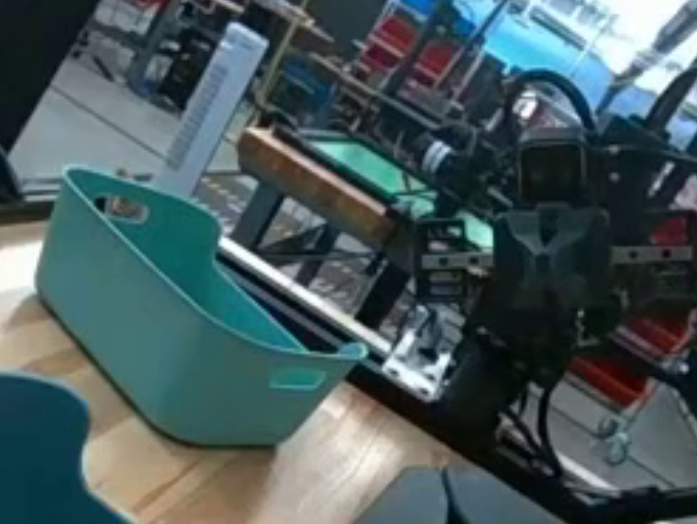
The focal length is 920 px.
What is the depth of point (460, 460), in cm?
74.2
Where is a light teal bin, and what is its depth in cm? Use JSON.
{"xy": [205, 361], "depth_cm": 48.7}
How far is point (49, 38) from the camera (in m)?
3.166
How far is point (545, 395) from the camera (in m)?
0.752
